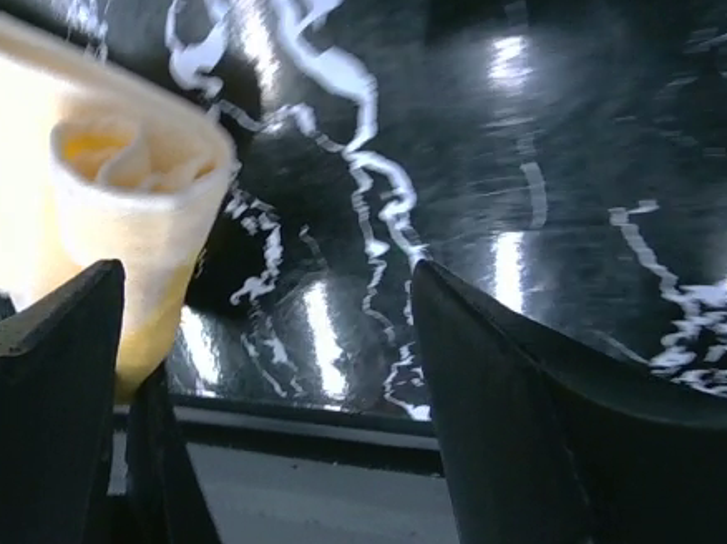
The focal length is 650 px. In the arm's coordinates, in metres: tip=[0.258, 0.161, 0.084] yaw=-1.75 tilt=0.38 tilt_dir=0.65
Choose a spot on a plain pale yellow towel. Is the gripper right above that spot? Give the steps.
Plain pale yellow towel: at (37, 161)
Spot straight below the gripper: (335, 120)
Offset right in the image ~ -0.105 m
Offset up in the image ~ -0.023 m
Image right, in the arm's axes = (cos(yaw), sin(yaw)) = (cos(-1.75), sin(-1.75)) = (-0.178, -0.984)
Image up, in the arm's axes = (-sin(yaw), cos(yaw)) = (0.984, -0.178)
Move = offset right * image right + offset up * image up = -0.105 * (-0.178, -0.984) + (-0.023) * (0.984, -0.178) = (-0.004, 0.107) m
Target = tip + move = (0.258, 0.161) + (-0.004, 0.107) = (0.254, 0.268) m
Distance to move = sqrt((-0.004)**2 + 0.107**2) = 0.107 m
Lined up (within 0.02 m)? 0.107 >= 0.02, so no
